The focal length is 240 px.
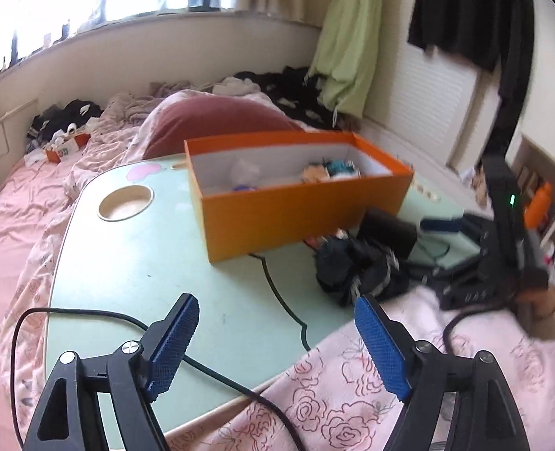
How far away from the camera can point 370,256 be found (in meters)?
0.172

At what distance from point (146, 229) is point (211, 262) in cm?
8.8

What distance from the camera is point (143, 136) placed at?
533 mm

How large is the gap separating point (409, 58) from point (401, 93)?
0.184 meters

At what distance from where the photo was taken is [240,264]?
0.676 feet

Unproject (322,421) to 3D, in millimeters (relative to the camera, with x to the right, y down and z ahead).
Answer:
(26, 111, 102)

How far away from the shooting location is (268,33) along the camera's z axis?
1.102m

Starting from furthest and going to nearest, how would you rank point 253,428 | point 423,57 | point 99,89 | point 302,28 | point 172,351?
point 302,28 → point 99,89 → point 423,57 → point 253,428 → point 172,351

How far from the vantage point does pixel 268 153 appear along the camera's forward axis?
0.970 ft

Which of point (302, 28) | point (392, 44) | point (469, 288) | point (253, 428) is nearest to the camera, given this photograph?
point (253, 428)

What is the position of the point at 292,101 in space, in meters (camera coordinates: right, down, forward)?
(0.086, -0.703, 1.246)

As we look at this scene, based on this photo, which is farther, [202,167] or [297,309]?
[202,167]

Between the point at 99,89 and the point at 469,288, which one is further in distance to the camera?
the point at 99,89

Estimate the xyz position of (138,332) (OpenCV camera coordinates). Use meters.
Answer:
(-0.102, 0.078, 0.143)

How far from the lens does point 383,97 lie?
975 millimetres

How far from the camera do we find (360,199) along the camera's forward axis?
0.743 ft

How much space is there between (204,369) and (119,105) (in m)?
1.249

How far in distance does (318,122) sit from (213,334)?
1.231m

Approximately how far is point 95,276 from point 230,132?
31.7cm

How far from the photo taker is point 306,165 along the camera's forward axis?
328 millimetres

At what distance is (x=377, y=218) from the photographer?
21.1 centimetres

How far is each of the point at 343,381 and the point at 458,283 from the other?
0.122 metres

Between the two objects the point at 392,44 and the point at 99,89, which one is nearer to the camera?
the point at 392,44
